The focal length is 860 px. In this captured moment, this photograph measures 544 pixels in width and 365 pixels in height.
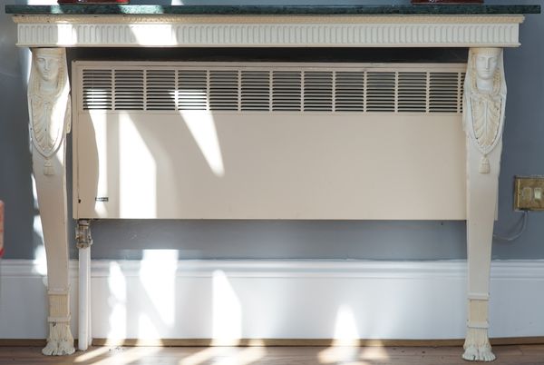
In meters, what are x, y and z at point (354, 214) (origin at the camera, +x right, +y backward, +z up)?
(0.25, -2.58, -0.10)

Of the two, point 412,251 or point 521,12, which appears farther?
point 412,251

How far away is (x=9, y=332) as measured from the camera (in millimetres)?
2721

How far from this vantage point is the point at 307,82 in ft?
8.45

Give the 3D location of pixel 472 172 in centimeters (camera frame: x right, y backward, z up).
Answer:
(57, -246, 3)

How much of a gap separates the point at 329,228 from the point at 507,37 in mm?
806

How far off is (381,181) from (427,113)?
24 centimetres

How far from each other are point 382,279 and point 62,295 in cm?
98

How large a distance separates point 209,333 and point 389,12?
1.13 m

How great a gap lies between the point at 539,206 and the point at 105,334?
4.67 ft

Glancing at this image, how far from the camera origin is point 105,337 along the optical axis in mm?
2707

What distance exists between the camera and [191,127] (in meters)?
2.56

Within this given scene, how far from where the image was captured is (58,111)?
245cm

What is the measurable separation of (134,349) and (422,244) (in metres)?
0.96

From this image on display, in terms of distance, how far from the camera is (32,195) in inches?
107

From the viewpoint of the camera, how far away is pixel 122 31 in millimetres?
2373

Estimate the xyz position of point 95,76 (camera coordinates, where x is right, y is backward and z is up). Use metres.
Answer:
(-0.52, -2.56, 0.31)

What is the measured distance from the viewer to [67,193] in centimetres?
270

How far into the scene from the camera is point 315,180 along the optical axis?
8.43 ft
